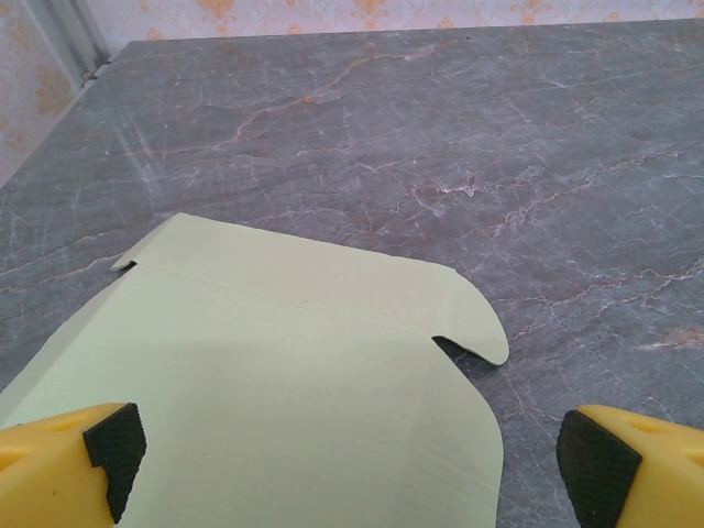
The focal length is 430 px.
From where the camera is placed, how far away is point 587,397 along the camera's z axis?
0.550ft

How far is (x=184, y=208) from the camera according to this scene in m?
0.256

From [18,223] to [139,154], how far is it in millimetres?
84

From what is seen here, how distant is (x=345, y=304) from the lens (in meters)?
0.201

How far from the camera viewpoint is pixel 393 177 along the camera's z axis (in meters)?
0.259

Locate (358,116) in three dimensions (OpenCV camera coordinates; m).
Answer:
(0.008, -0.105, 0.304)

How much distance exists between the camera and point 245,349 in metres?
0.191

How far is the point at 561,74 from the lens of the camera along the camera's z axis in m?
0.320

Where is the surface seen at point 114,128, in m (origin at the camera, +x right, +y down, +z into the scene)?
(-0.172, -0.102, 0.319)

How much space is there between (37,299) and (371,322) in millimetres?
171

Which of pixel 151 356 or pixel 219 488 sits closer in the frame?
pixel 219 488

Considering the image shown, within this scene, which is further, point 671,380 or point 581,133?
point 581,133

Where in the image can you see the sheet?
[298, 364]

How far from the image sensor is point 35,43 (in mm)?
385

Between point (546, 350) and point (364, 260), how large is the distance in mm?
91

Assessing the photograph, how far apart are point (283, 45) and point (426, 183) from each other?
0.736 feet

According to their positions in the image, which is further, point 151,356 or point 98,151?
point 98,151

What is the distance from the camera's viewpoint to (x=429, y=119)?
29.5 centimetres
